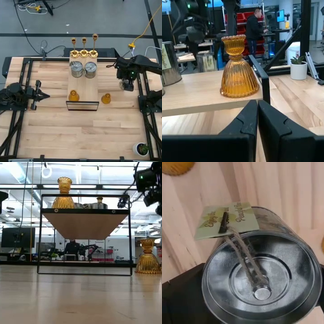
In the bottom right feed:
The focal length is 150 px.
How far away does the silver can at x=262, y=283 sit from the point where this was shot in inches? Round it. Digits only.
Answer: 4
